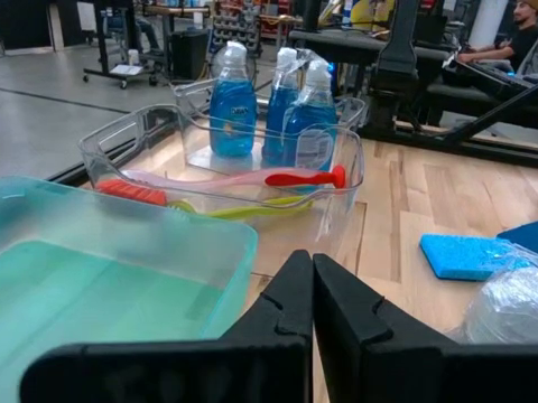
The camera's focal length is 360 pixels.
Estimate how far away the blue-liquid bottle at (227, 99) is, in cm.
54.4
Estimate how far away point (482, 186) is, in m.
0.569
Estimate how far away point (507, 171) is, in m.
0.623
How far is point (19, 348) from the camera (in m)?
0.267
